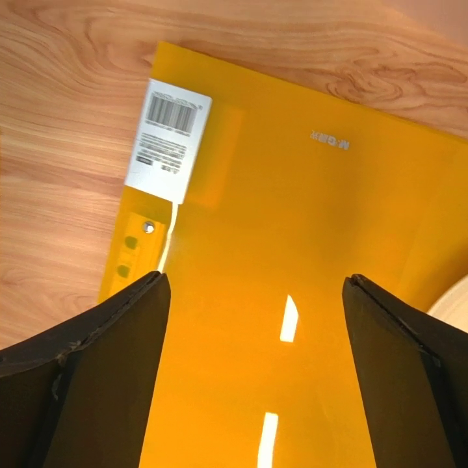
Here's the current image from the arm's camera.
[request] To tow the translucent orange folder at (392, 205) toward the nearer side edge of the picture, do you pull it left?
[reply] No
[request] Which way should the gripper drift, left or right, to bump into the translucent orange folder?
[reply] Right
